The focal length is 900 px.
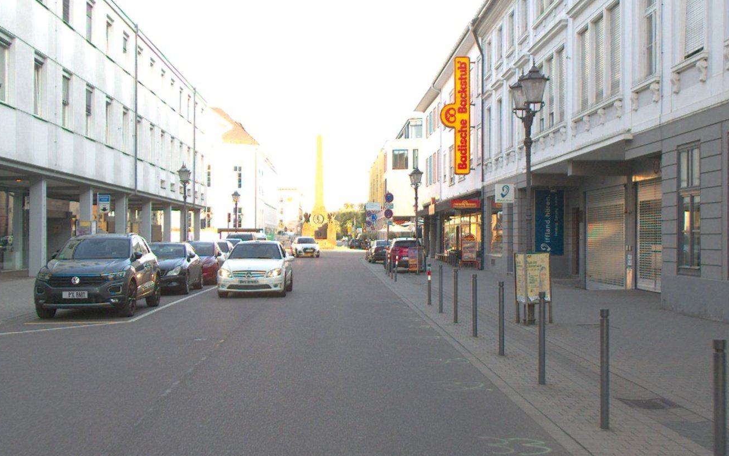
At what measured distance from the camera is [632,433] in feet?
23.8

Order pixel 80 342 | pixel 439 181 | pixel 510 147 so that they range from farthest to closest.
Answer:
pixel 439 181, pixel 510 147, pixel 80 342

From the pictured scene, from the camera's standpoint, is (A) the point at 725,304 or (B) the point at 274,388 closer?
(B) the point at 274,388

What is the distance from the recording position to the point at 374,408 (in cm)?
810

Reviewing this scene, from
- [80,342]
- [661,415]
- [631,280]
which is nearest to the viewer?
[661,415]

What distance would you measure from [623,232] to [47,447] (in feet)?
93.5

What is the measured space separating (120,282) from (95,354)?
5.30m

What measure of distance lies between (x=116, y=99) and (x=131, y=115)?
10.0ft

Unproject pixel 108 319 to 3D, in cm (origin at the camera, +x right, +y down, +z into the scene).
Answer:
(-477, 163, 1671)

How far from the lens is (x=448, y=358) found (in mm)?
11515

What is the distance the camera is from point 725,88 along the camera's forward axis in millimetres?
16339

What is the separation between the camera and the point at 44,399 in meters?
8.38

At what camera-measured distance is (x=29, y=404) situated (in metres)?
8.19

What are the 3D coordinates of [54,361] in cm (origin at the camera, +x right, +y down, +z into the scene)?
(-386, 158, 1111)

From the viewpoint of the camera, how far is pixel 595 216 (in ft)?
106

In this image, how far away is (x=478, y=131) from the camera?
4501 centimetres

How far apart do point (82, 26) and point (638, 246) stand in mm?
22854

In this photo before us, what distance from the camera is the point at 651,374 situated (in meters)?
10.3

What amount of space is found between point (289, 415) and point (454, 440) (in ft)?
5.22

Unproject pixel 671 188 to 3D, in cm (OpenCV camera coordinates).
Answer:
(652, -79, 1901)

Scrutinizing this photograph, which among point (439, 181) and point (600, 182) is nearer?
point (600, 182)

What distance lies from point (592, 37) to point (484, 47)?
18.1m

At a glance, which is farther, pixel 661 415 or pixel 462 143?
pixel 462 143
